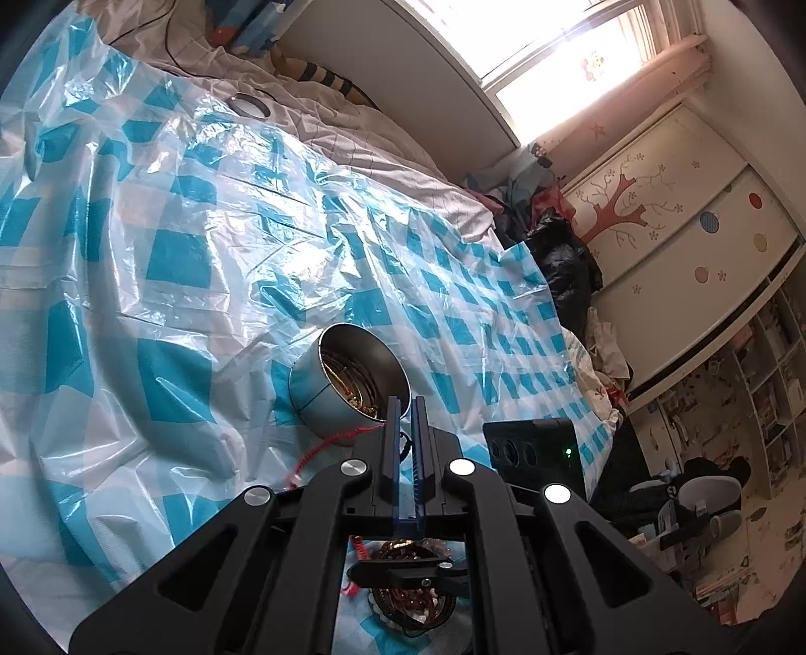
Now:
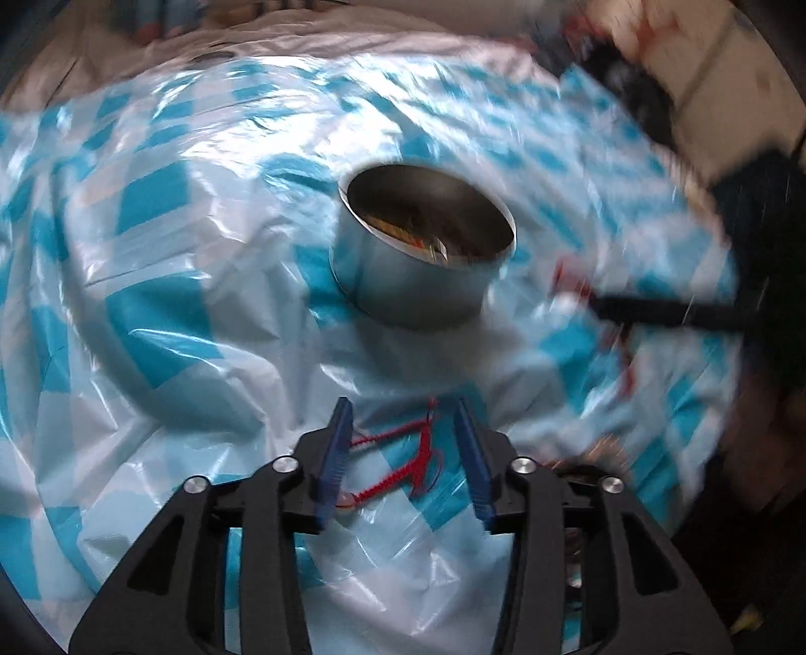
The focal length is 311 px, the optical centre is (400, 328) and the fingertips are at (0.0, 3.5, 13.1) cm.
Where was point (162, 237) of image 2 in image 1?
[185, 308]
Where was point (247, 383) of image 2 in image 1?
[229, 445]
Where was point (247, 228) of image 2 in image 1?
[246, 334]
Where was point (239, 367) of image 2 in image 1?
[226, 433]
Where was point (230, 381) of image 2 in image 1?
[222, 441]
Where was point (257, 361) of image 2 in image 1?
[234, 432]
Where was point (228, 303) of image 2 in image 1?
[225, 386]
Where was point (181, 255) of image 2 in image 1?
[199, 334]
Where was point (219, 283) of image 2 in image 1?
[223, 370]
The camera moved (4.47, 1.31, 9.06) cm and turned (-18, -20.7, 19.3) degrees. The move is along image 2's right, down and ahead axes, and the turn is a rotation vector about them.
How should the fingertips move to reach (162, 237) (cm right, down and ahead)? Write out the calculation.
In image 1: (185, 308)
Lens distortion: too large to triangulate
Estimated depth ≈ 13.1 cm
Right of the camera ≈ -13.3 cm
Down from the camera ≈ -5.1 cm
From the fingertips = (right, down, depth) - fingertips = (-13.3, -5.1, 13.1) - (0.0, 3.5, 13.1) = (-13.3, -8.6, 0.0) cm
Between the fingers? no
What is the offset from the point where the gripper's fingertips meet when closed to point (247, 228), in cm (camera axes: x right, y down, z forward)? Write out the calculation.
In image 1: (246, 334)
Lens distortion: large, but it mostly cancels out here
Without the rotation = (246, 334) rotated by (18, 20.7, -19.3) degrees = (360, 268)
Disparity in x = 360 - 247 = 113 px
Pixels from centre = 360 - 400 = -40 px
Depth = (focal length × move right - pixels from centre × move ahead) / disparity = (311 × 4.47 - (-40) × 9.06) / 113 = (1390.17 - (-362.4)) / 113 = 1752.57 / 113 = 15.5 cm
Right of the camera ≈ -8.7 cm
Down from the camera ≈ -5.7 cm
From the fingertips = (right, down, depth) - fingertips = (-8.7, -5.7, 15.5) - (0.0, 3.5, 13.1) = (-8.7, -9.2, 2.4) cm
Between the fingers? no
